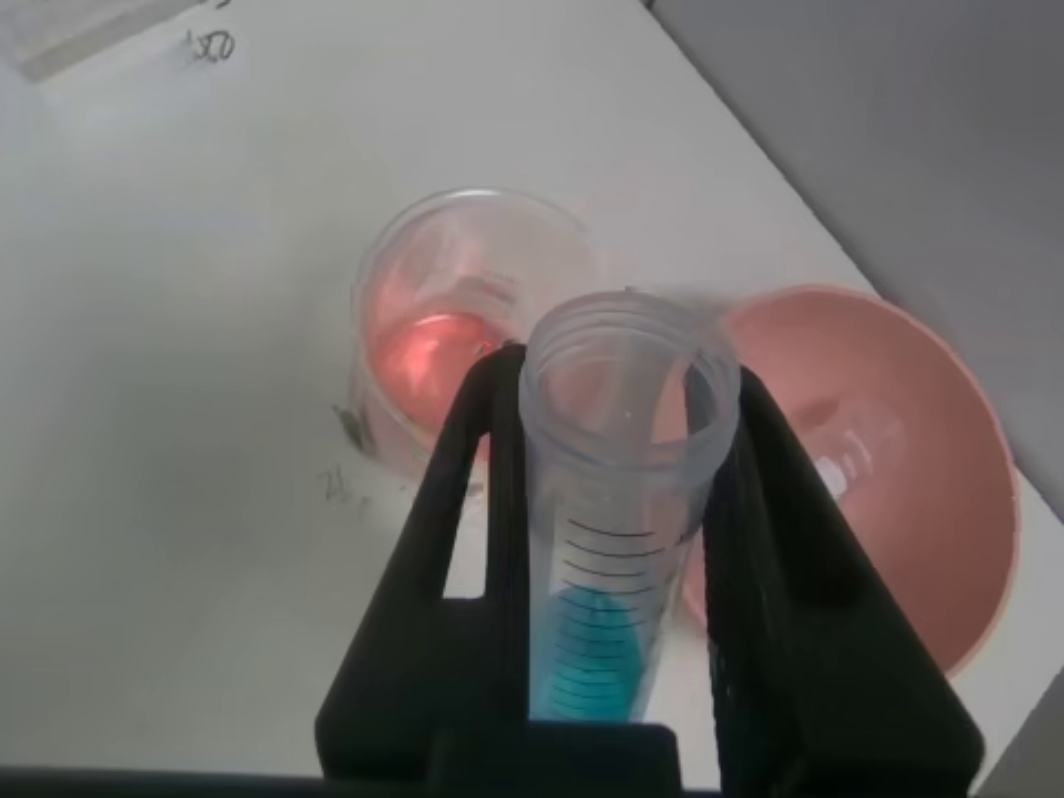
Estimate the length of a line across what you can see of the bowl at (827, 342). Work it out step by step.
True size ≈ 13.7 cm
Edge pixels: (806, 289), (1005, 598)
Apparent size = √((1005 − 806)² + (598 − 289)²) = 368 px
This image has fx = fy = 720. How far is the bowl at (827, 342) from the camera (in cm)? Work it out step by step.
Distance = focal length × true size ÷ apparent size = 720 × 13.7 ÷ 368 = 26.8 cm
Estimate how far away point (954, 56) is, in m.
0.271
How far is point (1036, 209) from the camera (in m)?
0.284
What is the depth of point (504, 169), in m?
0.328
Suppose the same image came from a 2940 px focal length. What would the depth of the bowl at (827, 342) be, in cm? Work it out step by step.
Distance = focal length × true size ÷ apparent size = 2940 × 13.7 ÷ 368 = 109.5 cm
